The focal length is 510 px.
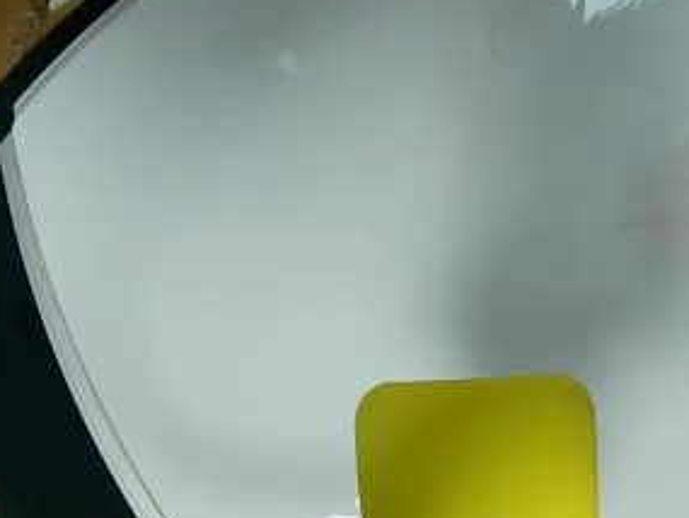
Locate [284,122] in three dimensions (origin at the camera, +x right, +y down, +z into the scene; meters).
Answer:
(-0.032, -0.068, 0.248)

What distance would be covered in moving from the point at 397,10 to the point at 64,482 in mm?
322

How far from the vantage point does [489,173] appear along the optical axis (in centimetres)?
21.8

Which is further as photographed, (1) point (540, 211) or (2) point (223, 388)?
(2) point (223, 388)

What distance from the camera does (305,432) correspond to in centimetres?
22.1

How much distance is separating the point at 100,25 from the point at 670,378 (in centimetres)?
40.4

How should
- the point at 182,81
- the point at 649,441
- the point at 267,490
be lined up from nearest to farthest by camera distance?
the point at 649,441
the point at 267,490
the point at 182,81

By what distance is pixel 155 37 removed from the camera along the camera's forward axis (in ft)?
0.933

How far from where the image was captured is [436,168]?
22.5cm

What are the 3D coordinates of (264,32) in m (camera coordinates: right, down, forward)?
(-0.050, -0.124, 0.262)

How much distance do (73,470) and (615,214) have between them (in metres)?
0.321

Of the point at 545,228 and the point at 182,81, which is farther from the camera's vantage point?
the point at 182,81

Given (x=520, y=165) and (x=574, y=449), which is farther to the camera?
(x=520, y=165)

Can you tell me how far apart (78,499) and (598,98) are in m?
0.355

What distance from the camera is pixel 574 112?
213 mm

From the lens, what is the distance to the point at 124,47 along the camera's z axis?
0.291 m

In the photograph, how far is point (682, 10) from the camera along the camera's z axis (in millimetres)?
207

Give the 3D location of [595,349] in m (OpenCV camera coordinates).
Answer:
(0.105, 0.037, 0.194)

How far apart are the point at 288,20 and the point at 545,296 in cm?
19.8

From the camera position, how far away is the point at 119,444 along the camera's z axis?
0.246 m

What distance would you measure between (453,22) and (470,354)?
0.163 meters

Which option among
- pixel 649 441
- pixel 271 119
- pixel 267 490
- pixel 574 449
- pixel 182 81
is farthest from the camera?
pixel 182 81

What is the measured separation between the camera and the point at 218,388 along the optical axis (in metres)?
0.235
